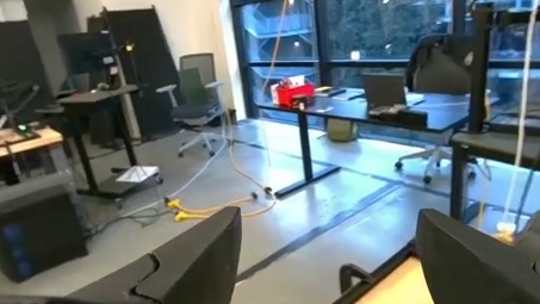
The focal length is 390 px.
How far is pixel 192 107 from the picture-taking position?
4.782 m

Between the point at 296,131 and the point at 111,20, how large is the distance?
2506mm

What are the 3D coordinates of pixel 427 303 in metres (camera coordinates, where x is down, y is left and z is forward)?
(0.299, -0.311, 0.738)

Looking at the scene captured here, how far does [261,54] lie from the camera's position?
540.0 cm

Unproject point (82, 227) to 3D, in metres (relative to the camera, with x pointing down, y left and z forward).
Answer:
(0.526, 1.304, 2.758)

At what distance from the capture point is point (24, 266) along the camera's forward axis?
8.308 feet

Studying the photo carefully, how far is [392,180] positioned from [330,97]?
959 millimetres

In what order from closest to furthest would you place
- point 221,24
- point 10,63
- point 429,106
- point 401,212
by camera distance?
1. point 429,106
2. point 401,212
3. point 10,63
4. point 221,24

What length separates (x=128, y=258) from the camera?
2640mm

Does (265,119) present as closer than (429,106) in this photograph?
No

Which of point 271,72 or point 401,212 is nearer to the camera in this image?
point 401,212

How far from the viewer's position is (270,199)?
10.679 ft

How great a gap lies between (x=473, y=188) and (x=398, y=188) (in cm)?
57.8

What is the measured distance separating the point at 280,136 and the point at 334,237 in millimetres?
2483

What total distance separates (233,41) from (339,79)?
70.58 inches

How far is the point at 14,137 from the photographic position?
2.662 meters

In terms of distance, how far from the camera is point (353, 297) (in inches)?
30.27

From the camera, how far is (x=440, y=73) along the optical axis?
128.44 inches

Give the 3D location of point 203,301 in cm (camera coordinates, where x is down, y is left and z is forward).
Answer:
(2.9, 1.3, 7.6)

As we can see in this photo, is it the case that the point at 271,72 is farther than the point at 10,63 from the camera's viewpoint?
Yes

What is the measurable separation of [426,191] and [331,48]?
2222 mm

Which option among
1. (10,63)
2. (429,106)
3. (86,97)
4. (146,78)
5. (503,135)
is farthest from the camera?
(146,78)

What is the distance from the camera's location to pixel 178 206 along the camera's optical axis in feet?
10.802
